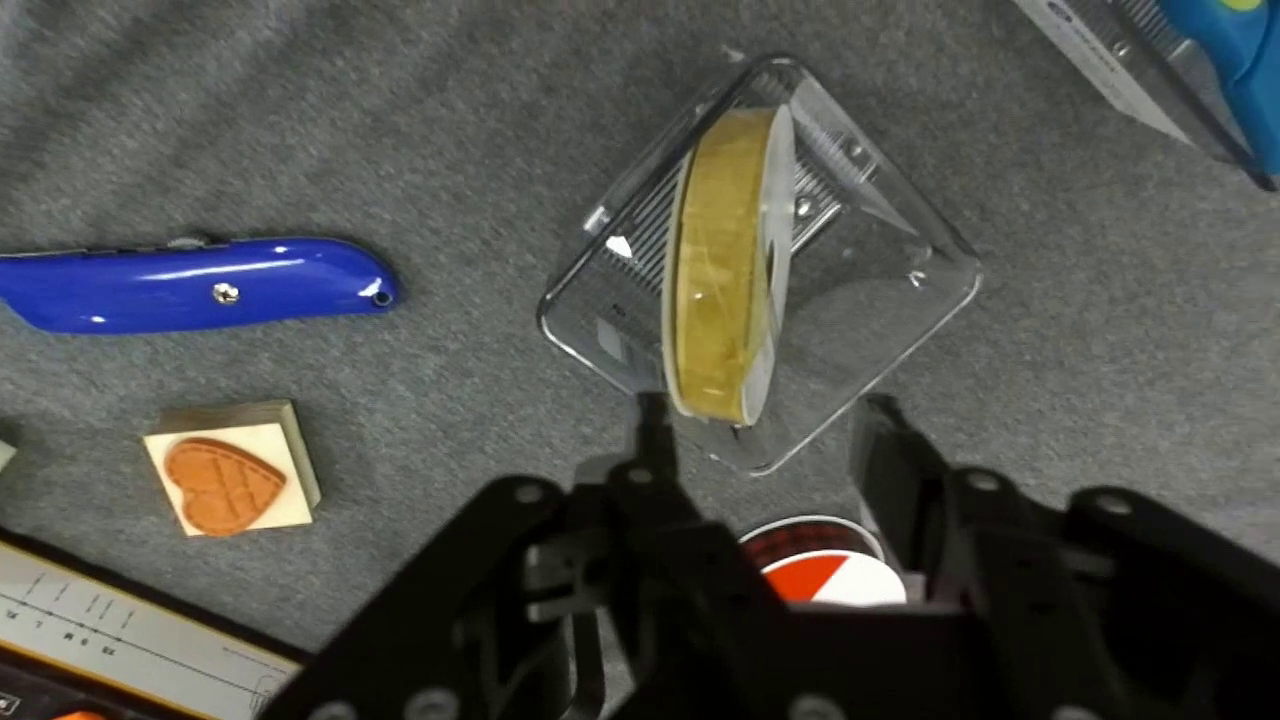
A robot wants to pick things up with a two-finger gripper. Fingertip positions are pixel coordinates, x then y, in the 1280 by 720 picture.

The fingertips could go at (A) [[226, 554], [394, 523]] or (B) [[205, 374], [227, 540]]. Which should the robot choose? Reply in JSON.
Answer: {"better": "B", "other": "misses"}

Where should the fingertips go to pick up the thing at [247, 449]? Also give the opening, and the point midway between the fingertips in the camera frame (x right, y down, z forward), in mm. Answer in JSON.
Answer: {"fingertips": [[151, 469], [333, 452]], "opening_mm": 75, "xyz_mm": [-170, 42, 316]}

